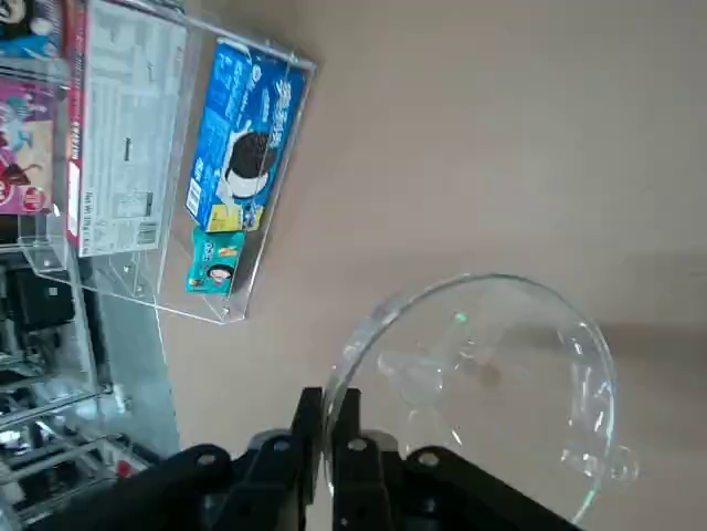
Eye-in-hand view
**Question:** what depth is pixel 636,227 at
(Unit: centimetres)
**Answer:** 25.3 centimetres

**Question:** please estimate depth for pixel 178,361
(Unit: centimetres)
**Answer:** 67.6 centimetres

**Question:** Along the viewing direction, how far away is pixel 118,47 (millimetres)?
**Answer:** 366 millimetres

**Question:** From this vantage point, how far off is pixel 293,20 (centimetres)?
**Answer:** 41.6 centimetres

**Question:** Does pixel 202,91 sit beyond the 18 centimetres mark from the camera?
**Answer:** yes

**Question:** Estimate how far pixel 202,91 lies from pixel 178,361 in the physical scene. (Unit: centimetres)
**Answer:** 43.2 centimetres

